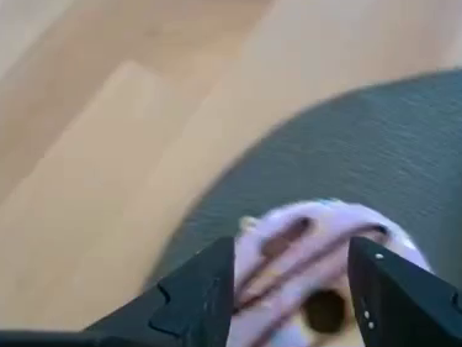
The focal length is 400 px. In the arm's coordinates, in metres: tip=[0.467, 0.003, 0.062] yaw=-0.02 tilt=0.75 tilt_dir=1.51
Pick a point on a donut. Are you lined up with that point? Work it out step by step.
Donut: at (309, 294)
Going straight down, the gripper lands at: (265, 287)
Gap right in the image ≈ 0.017 m
Gap up in the image ≈ -0.003 m
Image right, in the arm's axes = (cos(yaw), sin(yaw)) = (cos(-0.02), sin(-0.02)) = (1.000, -0.020)
Image up, in the arm's axes = (-sin(yaw), cos(yaw)) = (0.020, 1.000)
Move = gap right * image right + gap up * image up = 0.017 * (1.000, -0.020) + (-0.003) * (0.020, 1.000) = (0.017, -0.003) m
Goal = tip + move = (0.467, 0.003) + (0.017, -0.003) = (0.484, 0.000) m
Distance to move = sqrt(0.017^2 + (-0.003)^2) = 0.017 m
Lined up (within 0.02 m)? 0.017 < 0.02, so yes
